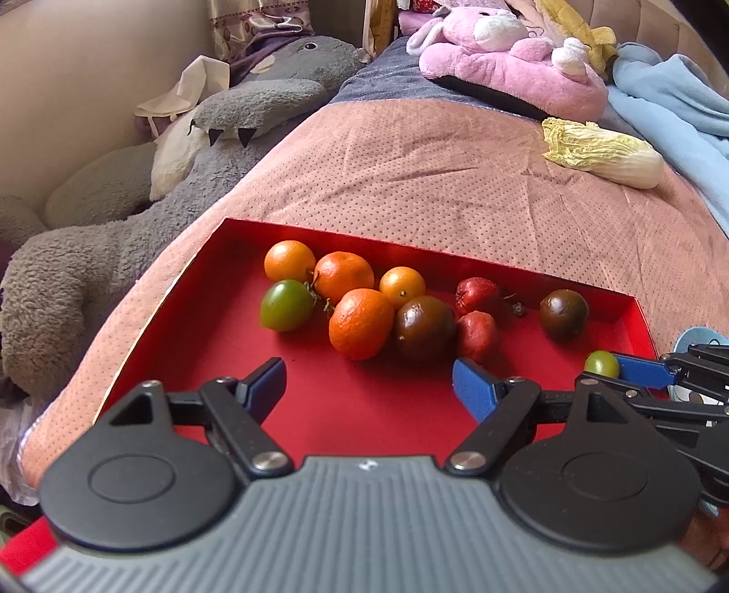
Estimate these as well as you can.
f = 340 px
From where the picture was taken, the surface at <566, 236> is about 30 cm away.
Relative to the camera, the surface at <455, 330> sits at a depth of 19 cm.
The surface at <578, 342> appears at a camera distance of 22 cm.
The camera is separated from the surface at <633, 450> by 5 cm.
